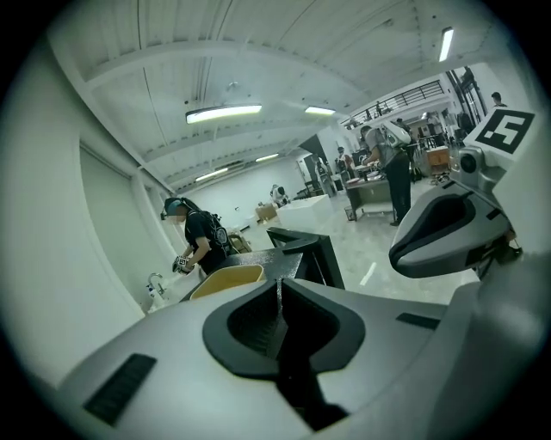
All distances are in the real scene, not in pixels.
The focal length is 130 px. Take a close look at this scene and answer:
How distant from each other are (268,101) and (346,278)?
3.15 m

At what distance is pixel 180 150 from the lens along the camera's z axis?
6.589 ft

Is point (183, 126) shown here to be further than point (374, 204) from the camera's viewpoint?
No

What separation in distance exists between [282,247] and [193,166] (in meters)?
4.15

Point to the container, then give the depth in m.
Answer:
(226, 279), 0.301 m

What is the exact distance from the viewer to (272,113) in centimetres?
246.2

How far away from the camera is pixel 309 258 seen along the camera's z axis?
0.34 metres

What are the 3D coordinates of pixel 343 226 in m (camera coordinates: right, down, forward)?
(1.329, 0.170, 2.387)

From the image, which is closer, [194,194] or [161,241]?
[161,241]

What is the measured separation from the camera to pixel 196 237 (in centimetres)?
101.3

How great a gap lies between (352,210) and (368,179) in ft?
2.22

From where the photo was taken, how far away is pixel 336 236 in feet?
7.14

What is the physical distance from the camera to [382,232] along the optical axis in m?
1.61

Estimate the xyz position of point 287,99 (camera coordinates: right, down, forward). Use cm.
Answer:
(21.6, -242.8, 209.2)

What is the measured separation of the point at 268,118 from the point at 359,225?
10.114 ft

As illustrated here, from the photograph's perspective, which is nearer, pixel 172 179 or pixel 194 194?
pixel 172 179

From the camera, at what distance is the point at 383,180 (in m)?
1.53

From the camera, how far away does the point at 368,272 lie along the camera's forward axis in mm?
1165
